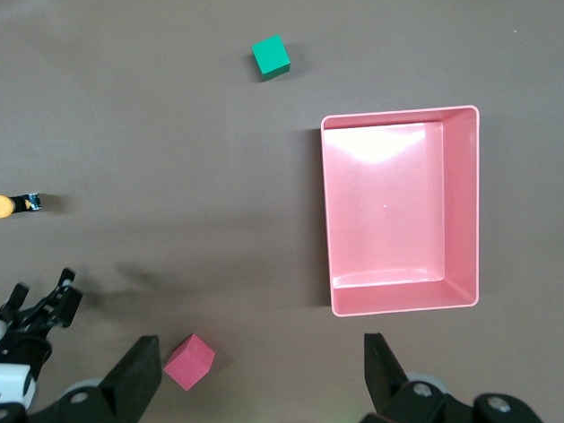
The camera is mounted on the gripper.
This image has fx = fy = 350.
Looking at this photo, what's the depth of point x=298, y=196?
Answer:
Around 64 cm.
Depth reading at point x=539, y=404?
Answer:
Around 69 cm.
Point x=477, y=185 and point x=179, y=122: which is further from the camera?
Answer:
Point x=179, y=122.
Work out which of point x=440, y=306 and point x=522, y=300 is closer to the camera.
Answer:
Point x=440, y=306.
